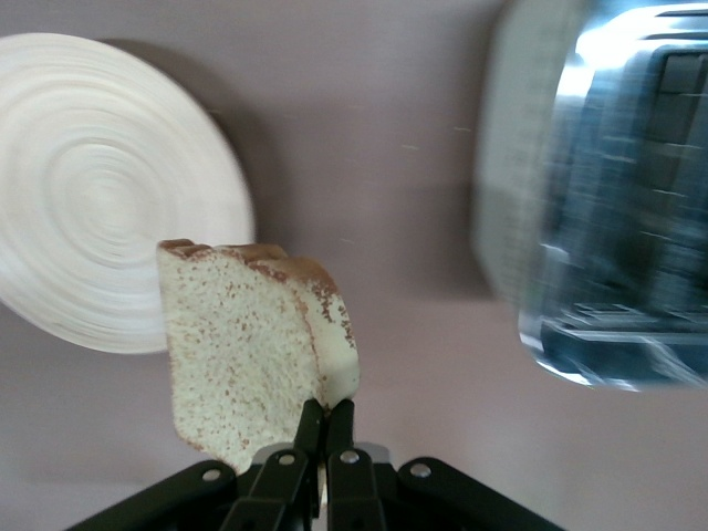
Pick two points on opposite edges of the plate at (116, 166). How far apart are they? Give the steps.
True size ~ 31.2 cm
Edge pixels: (127, 53), (127, 353)
Apparent size = 353 - 53 = 300 px
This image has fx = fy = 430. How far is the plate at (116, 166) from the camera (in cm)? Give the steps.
Distance from the camera = focal length * true size / apparent size = 430 * 31.2 / 300 = 44.7 cm
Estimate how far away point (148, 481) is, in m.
0.592
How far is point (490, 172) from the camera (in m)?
0.339
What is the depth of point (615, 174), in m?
0.215
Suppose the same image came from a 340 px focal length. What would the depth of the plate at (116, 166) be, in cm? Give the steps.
Distance from the camera = focal length * true size / apparent size = 340 * 31.2 / 300 = 35.4 cm
